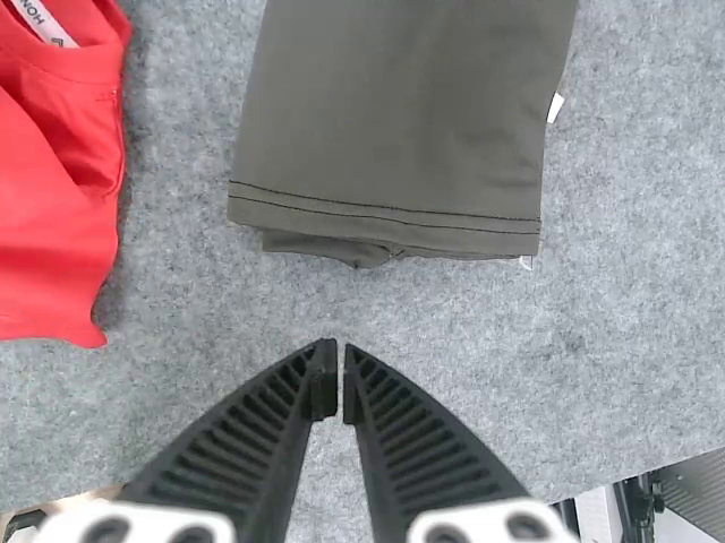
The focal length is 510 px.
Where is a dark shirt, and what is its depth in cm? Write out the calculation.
Location: (395, 125)
Edges: (239, 134), (544, 134)
Apparent size = 544 - 239 = 305 px
True size ~ 14.8 cm
Depth = focal length * true size / apparent size = 510 * 14.8 / 305 = 24.7 cm
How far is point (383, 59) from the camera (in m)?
0.250
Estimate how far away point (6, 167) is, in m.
0.220
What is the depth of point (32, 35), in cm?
20.7
